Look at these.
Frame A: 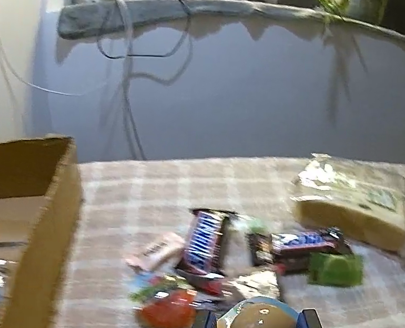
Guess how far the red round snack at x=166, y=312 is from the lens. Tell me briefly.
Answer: About 0.183 metres.
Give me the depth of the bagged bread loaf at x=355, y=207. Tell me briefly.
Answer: Roughly 0.256 metres.
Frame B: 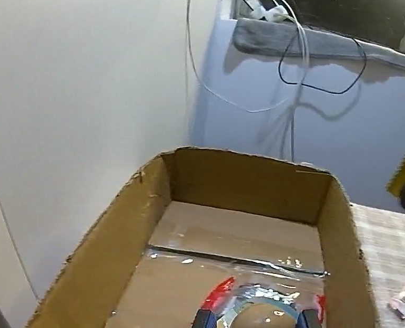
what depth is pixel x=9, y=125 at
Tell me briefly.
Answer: Around 0.177 metres.
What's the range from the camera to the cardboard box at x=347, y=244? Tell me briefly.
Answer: The depth is 0.211 metres.
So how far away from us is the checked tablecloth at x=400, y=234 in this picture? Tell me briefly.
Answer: The depth is 0.307 metres.
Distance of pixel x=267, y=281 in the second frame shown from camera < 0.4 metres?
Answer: yep
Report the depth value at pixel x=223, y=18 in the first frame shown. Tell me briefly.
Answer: Around 0.671 metres.
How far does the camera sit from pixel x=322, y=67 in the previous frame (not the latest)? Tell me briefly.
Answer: Somewhere near 0.731 metres.
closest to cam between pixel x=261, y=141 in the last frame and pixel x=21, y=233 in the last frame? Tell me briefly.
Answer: Pixel x=21, y=233 in the last frame is nearer the lens.
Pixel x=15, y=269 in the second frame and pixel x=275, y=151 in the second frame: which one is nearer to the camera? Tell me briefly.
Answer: Should be pixel x=15, y=269 in the second frame.
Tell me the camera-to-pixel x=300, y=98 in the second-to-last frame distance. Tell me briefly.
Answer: Depth: 0.766 metres.
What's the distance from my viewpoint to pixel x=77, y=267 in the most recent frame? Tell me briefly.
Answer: Maybe 0.171 metres.
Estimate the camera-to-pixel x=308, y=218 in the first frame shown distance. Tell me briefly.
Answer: Looks like 0.272 metres.
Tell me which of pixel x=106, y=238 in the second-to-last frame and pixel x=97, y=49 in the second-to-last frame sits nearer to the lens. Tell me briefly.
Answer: Pretty sure it's pixel x=106, y=238 in the second-to-last frame.
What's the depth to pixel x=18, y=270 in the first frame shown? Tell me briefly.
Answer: Around 0.148 metres.
